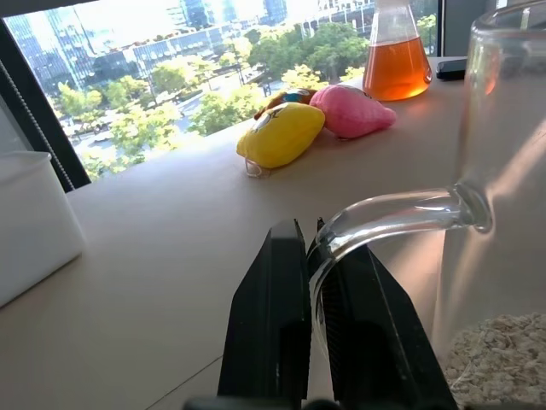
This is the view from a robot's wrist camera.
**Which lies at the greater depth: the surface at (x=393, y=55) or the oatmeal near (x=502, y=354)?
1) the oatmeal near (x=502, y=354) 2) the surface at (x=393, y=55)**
2) the surface at (x=393, y=55)

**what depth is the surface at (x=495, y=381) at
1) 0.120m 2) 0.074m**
1) 0.120m

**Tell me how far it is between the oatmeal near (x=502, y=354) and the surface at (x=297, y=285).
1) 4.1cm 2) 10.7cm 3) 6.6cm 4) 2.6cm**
2) 10.7cm

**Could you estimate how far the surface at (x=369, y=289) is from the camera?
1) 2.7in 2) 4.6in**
1) 2.7in

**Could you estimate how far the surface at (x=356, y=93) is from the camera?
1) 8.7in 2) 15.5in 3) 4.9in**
2) 15.5in

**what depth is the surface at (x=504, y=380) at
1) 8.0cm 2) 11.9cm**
2) 11.9cm

